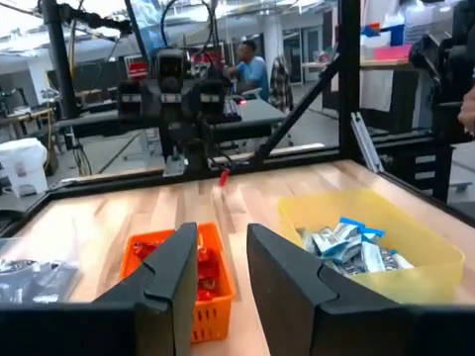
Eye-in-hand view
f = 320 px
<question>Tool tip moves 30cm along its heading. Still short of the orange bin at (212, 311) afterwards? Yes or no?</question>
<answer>no</answer>
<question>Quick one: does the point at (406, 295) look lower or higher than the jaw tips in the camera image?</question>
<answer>lower</answer>
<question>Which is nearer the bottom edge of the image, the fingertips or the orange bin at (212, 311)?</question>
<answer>the orange bin at (212, 311)</answer>
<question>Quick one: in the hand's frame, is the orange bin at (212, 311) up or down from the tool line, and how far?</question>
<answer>down by 15.1cm</answer>
